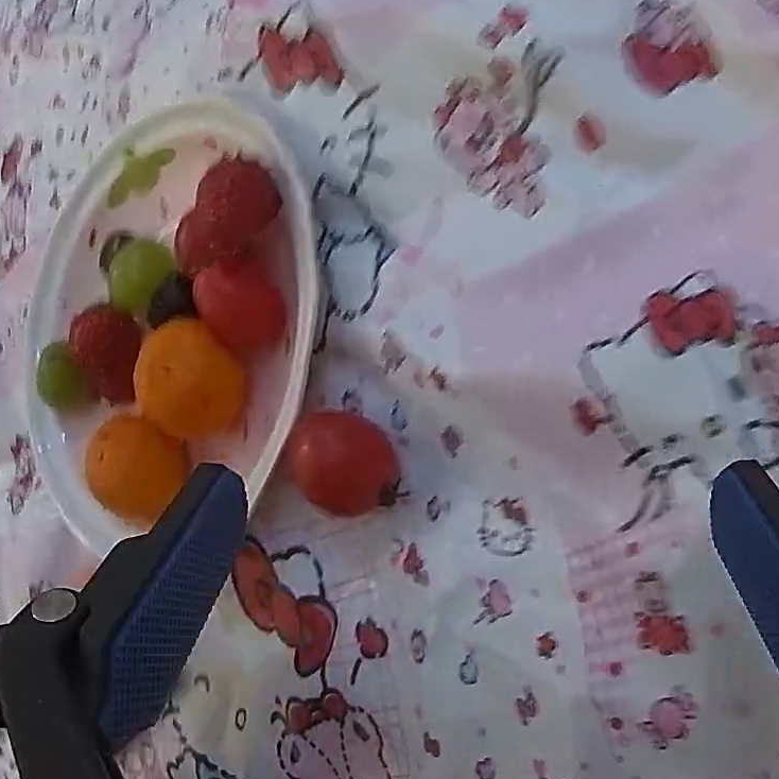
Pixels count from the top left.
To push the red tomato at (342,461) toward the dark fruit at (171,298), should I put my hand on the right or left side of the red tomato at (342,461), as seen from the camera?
right
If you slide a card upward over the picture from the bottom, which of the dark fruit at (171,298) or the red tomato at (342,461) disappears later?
the dark fruit
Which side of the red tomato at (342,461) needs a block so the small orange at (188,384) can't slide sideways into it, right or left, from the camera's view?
left
